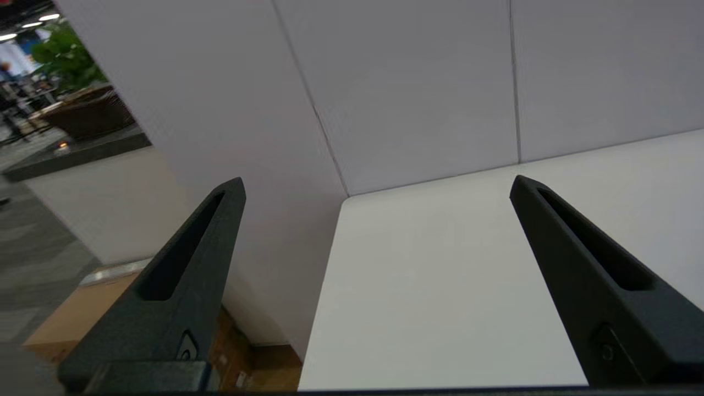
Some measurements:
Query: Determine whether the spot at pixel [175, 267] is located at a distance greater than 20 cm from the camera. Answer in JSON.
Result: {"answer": false}
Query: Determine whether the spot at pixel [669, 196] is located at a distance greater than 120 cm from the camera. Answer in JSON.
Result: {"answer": false}
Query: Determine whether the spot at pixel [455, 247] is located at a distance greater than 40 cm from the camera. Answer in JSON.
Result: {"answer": true}
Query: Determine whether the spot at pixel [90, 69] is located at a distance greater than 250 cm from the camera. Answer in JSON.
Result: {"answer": false}
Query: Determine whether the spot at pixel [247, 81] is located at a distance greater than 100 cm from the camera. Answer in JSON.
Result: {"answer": false}
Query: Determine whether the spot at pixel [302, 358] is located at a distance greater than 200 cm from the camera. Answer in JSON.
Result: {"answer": false}
